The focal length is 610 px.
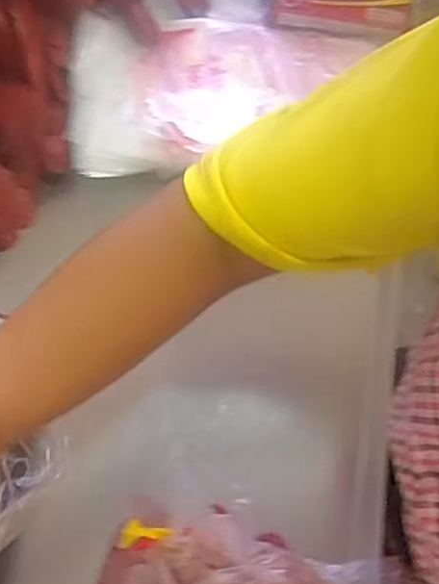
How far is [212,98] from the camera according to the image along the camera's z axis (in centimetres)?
55.3

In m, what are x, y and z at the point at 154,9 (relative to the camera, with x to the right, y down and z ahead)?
(-0.065, -0.277, 0.605)

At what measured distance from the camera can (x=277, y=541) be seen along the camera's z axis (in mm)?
417

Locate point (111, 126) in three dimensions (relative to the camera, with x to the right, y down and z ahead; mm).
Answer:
(-97, -147, 545)

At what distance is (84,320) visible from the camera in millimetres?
290

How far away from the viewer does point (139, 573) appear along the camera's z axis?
40.2 cm

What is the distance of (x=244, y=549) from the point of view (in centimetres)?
38.3

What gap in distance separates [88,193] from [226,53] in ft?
0.625

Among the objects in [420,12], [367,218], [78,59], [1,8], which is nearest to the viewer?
[367,218]

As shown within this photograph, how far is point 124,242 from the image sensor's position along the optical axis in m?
0.295

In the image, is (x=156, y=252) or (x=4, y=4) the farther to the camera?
(x=4, y=4)

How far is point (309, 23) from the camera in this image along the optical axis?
61.5cm

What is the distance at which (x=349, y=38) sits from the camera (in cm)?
61.7

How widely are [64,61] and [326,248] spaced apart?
37.0 centimetres

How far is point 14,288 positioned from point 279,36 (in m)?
0.355

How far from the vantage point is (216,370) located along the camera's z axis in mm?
575

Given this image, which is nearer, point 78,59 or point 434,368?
point 434,368

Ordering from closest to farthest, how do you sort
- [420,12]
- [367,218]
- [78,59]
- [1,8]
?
[367,218]
[1,8]
[78,59]
[420,12]

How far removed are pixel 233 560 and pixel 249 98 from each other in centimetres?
38.5

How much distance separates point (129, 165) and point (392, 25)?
0.302 m

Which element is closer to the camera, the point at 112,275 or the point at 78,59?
the point at 112,275

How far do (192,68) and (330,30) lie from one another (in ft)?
0.482

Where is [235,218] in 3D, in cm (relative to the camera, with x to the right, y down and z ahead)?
(0.7, -3.5, 29.2)
